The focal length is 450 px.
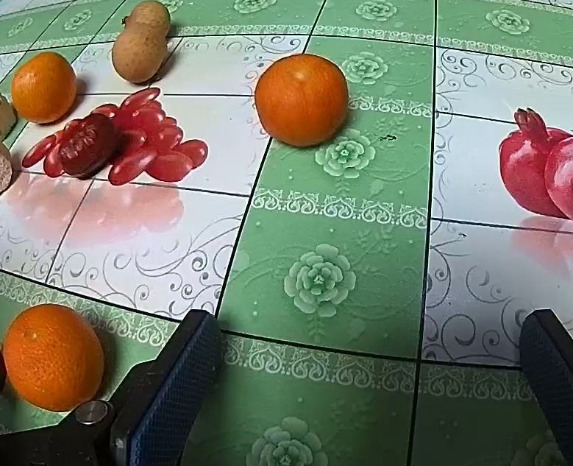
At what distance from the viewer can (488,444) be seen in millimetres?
98

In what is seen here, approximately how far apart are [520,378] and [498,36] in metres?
0.162

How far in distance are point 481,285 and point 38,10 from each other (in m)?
0.354

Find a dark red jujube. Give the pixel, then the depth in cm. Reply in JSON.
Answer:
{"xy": [90, 143], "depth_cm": 15.9}

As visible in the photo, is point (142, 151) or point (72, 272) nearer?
point (72, 272)

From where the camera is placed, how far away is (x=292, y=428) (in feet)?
0.361

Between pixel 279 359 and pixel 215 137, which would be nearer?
pixel 279 359

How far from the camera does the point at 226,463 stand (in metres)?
0.107

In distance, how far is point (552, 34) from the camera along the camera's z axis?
184 millimetres

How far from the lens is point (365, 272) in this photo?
13.1cm

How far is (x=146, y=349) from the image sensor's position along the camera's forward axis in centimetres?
12.8

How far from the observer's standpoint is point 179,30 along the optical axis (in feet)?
0.728

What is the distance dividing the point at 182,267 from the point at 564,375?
0.365ft

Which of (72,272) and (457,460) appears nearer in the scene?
(457,460)

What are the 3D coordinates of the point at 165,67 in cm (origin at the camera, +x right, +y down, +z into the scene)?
(-6.1, -7.8, 20.4)

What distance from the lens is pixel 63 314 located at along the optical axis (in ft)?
0.380

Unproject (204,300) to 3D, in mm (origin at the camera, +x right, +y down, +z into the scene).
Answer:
(-25, 20, 134)

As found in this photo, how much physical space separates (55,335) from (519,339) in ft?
0.408
